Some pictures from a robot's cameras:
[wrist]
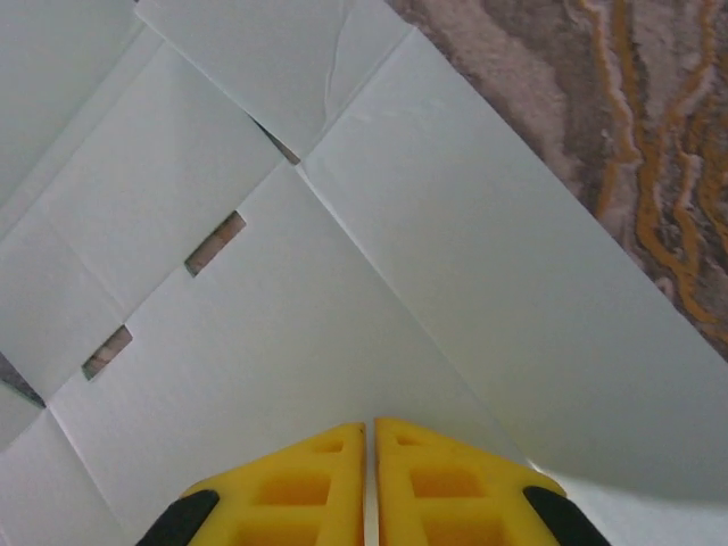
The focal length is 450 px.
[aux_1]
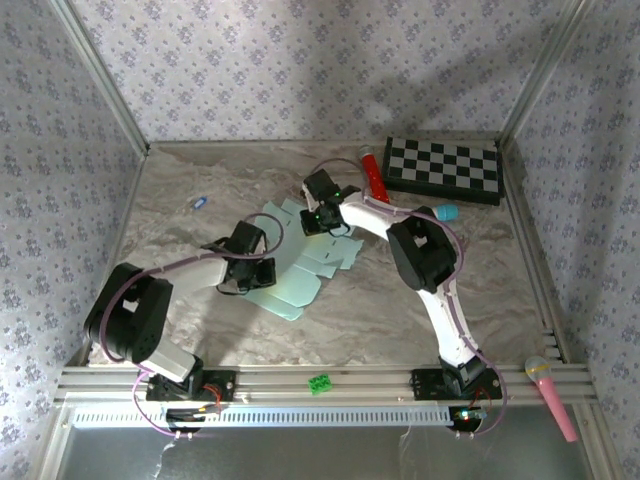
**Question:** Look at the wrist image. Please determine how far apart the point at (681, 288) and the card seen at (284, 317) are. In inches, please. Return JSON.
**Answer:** {"value_in": 3.2}

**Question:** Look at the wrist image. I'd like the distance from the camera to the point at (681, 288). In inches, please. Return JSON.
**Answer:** {"value_in": 3.2}

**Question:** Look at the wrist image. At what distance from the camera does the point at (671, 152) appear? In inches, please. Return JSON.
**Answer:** {"value_in": 3.2}

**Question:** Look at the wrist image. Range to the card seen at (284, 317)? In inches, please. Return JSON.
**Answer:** {"value_in": 4.1}

